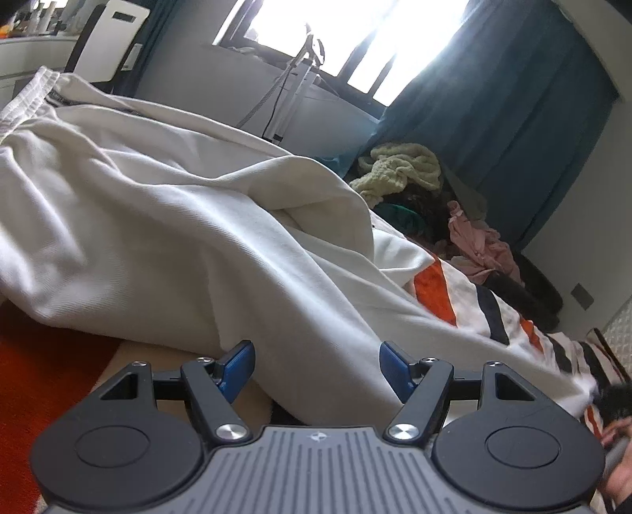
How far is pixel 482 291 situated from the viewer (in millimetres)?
678

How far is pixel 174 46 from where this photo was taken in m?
1.218

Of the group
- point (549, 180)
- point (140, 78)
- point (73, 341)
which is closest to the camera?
point (73, 341)

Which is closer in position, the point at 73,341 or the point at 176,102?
the point at 73,341

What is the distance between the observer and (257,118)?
1.478 m

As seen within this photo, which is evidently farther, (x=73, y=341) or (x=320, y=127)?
(x=320, y=127)

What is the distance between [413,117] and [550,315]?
1330 mm

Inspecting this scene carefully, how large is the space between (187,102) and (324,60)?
0.839 m

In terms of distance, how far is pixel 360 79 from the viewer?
4.982 ft

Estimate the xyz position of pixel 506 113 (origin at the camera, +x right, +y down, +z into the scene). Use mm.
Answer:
(1162, -993, 1346)

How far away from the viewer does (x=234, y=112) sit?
1473 mm

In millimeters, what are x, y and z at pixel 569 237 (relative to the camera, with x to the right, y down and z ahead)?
(1688, -253, 1436)

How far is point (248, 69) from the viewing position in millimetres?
1358

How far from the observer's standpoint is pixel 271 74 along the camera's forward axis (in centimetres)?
138.1

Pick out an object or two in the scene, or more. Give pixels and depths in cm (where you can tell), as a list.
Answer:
- white chair (115,35)
- window (336,43)
- dark teal curtain (505,110): 133.9 cm

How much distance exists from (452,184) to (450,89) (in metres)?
0.575

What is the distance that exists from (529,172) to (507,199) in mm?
261

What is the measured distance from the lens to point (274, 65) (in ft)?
4.599
